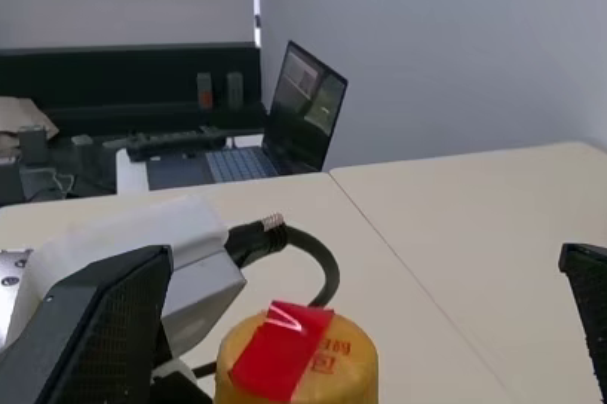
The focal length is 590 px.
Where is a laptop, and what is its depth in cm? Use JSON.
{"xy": [310, 89], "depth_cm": 93.2}
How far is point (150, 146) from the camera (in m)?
1.009
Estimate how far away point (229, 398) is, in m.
0.095
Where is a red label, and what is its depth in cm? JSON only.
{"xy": [275, 360], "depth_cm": 9.5}
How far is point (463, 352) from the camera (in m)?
0.430
